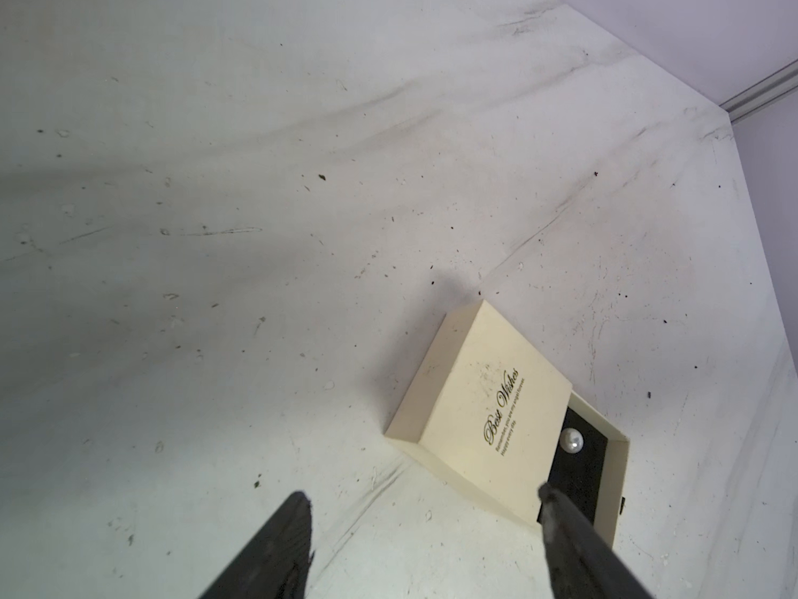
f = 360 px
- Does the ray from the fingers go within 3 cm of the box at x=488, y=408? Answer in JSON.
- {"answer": false}
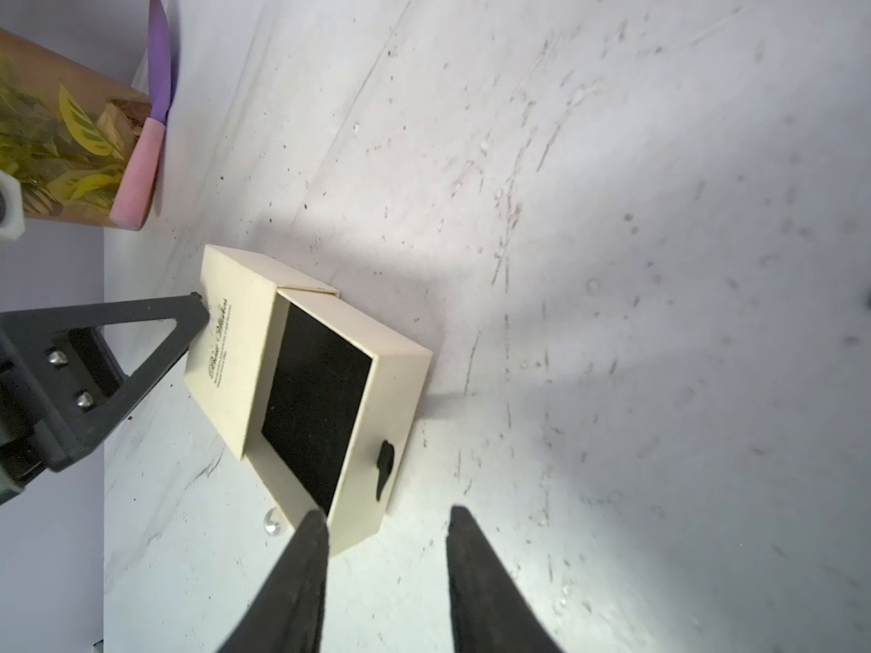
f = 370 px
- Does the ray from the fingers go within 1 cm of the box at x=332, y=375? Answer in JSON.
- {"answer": false}
